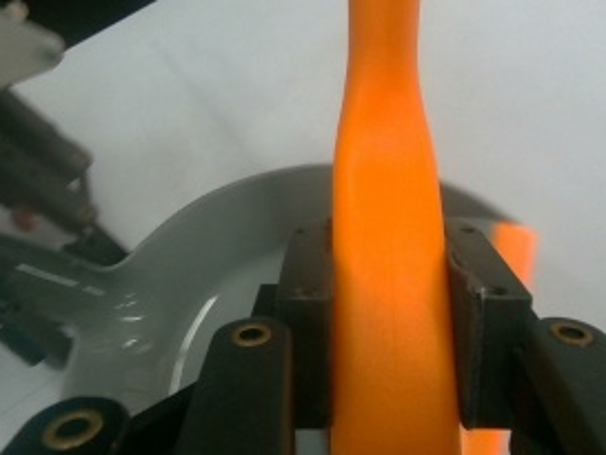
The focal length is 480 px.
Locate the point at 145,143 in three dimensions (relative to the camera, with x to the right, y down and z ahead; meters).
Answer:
(-0.095, -0.051, 0.300)

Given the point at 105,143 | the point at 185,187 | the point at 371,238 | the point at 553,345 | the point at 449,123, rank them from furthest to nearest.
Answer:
the point at 105,143 > the point at 185,187 > the point at 449,123 > the point at 371,238 > the point at 553,345

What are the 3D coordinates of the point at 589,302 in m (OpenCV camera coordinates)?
(0.113, 0.030, 0.181)

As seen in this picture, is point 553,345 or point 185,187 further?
point 185,187

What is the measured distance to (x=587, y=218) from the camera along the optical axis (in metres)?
0.200

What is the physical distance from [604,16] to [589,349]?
27.3 cm

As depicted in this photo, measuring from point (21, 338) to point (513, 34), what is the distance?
0.935ft

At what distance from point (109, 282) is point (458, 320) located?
16.5 centimetres

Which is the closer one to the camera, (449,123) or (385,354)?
(385,354)

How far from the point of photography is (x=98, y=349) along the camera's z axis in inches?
8.10

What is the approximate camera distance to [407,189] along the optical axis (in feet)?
0.306

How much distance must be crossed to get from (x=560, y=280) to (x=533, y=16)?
17.3 cm

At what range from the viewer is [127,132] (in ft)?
1.018

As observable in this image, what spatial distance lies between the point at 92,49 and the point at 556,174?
0.331m

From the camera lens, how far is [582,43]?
0.833ft

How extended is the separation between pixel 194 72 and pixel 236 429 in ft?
1.007

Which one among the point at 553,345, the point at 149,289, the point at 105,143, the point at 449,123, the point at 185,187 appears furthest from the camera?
the point at 105,143

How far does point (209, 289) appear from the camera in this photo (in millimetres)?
226

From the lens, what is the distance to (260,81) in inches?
12.02

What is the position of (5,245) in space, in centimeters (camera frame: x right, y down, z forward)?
(-11.6, 0.7, 19.7)

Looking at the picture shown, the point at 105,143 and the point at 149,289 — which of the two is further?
the point at 105,143

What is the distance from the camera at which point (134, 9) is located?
16.18 inches

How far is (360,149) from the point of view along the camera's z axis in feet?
0.324
